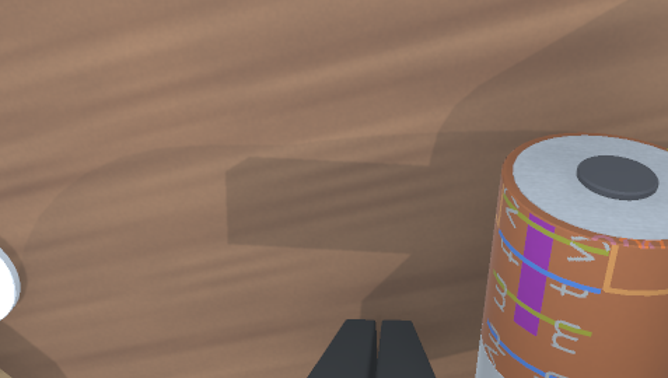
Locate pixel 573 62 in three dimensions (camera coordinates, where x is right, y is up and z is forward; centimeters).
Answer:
(3.7, 2.0, 11.5)

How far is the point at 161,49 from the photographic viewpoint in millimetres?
125

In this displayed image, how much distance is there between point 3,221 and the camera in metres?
0.15

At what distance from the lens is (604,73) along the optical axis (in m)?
0.12

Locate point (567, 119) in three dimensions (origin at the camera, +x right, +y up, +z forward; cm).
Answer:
(3.8, 1.1, 12.0)

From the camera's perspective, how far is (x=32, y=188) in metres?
0.14

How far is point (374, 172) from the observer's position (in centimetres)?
13.0

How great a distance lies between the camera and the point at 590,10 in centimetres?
11.1

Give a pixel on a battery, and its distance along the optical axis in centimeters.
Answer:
[591, 315], 9.9 centimeters

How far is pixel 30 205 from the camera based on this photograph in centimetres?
14.4

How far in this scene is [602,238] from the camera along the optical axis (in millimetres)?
93
